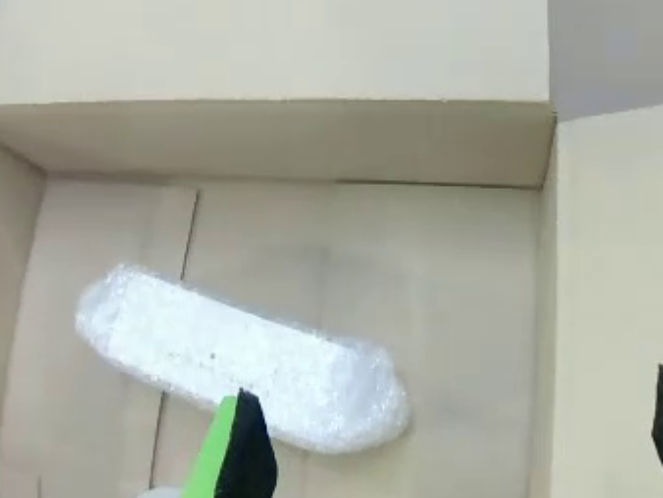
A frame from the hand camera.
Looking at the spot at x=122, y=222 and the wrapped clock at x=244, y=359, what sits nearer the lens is the wrapped clock at x=244, y=359.
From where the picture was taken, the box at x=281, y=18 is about 35.1 centimeters away.
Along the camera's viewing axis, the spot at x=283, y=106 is 35.0 centimeters out.
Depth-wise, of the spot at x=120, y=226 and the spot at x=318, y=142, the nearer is the spot at x=318, y=142.
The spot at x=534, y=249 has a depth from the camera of 39.7 centimeters.
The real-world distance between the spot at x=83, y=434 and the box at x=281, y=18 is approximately 28.2 centimeters.
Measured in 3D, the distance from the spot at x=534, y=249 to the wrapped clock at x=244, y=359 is 17.8 centimeters.
